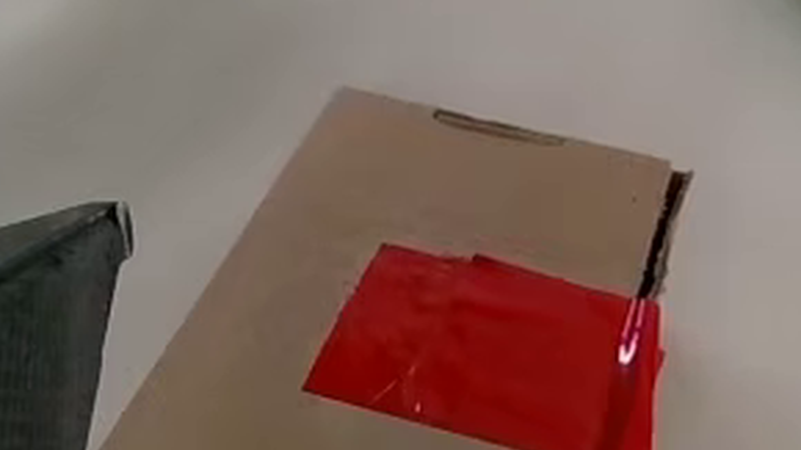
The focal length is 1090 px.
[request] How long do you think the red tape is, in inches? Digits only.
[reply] 3
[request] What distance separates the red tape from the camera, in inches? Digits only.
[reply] 9
